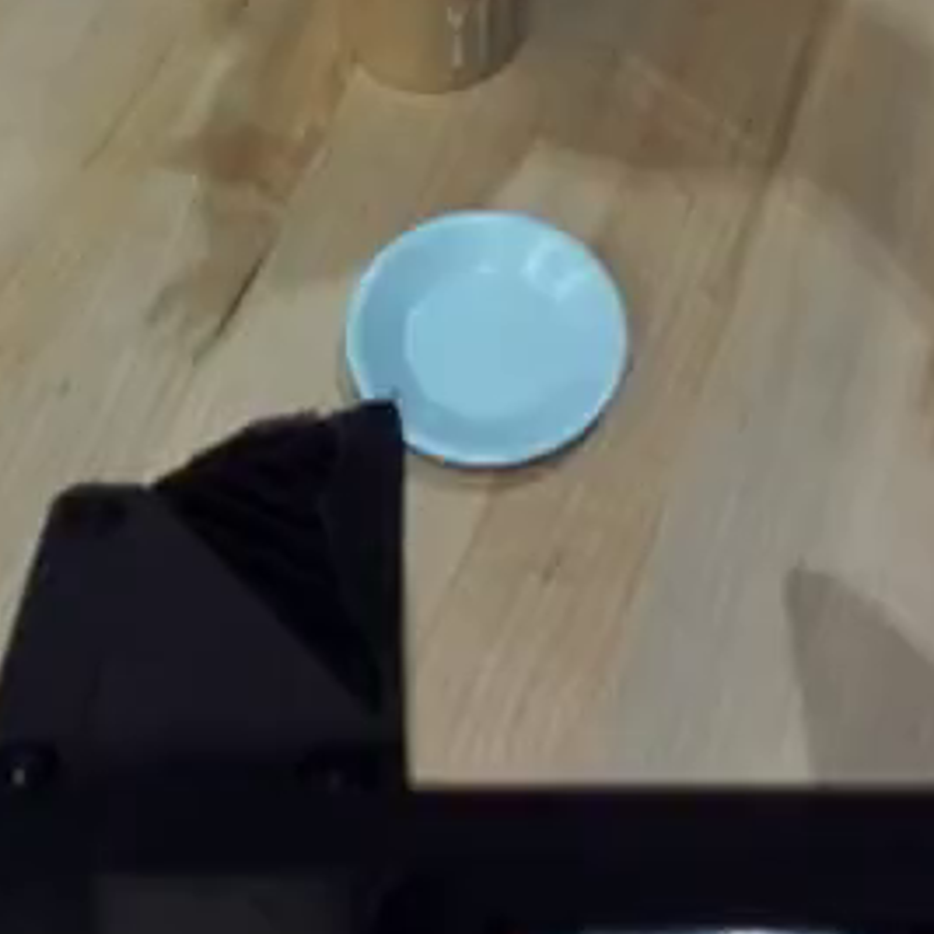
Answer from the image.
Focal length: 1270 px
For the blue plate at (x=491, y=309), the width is 3.0 inches.
